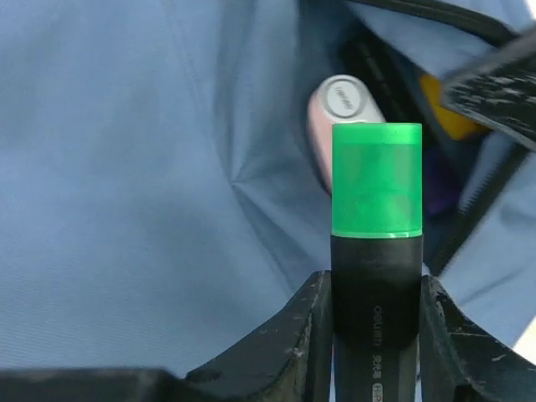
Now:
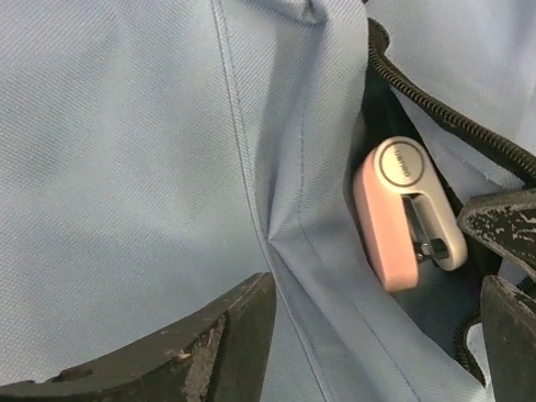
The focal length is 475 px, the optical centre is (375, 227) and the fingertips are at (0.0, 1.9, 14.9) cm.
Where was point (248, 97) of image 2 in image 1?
[199, 57]
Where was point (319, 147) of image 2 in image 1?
[266, 95]
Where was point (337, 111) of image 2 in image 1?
[277, 61]
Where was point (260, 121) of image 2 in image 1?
[212, 77]
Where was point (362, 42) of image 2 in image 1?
out of view
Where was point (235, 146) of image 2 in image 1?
[192, 102]
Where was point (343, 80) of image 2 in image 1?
[279, 34]
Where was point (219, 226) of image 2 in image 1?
[186, 174]
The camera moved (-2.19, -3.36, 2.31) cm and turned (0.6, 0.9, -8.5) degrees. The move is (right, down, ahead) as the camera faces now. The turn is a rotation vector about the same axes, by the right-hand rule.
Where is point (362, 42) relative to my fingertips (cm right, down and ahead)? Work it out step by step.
Match in image 1: out of view, so can't triangulate
Depth ≈ 16.8 cm
Right of the camera = (x - centre x) × depth / focal length = (362 - 375) × 16.8 / 475 = -0.5 cm
Down from the camera = (y - centre y) × depth / focal length = (42 - 227) × 16.8 / 475 = -6.5 cm
From the fingertips = (right, down, depth) - fingertips = (-0.5, -6.5, 16.8) - (0.0, 1.9, 14.9) = (-0.5, -8.4, 1.9) cm
Would the fingertips close on that exact spot? no
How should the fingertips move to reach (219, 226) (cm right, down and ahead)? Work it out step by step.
Match in image 1: (186, 174)
Lens distortion: small
Without the rotation = (186, 174) rotated by (-0.6, -0.9, 8.5) degrees = (187, 151)
Parallax in y = 151 - 226 = -75 px
Pixels from centre = 151 - 227 = -76 px
Depth = (focal length × move down - pixels from centre × move ahead) / parallax = (475 × (-3.36) - (-76) × 2.31) / (-75) = (-1596 - (-175.56)) / (-75) = -1420.44 / (-75) = 18.9 cm
Right of the camera = (x - centre x) × depth / focal length = (219 - 375) × 18.9 / 475 = -6.2 cm
Down from the camera = (y - centre y) × depth / focal length = (226 - 227) × 18.9 / 475 = 0.0 cm
From the fingertips = (right, down, depth) - fingertips = (-6.2, 0.0, 18.9) - (0.0, 1.9, 14.9) = (-6.2, -1.9, 4.0) cm
Would the fingertips close on that exact spot? no
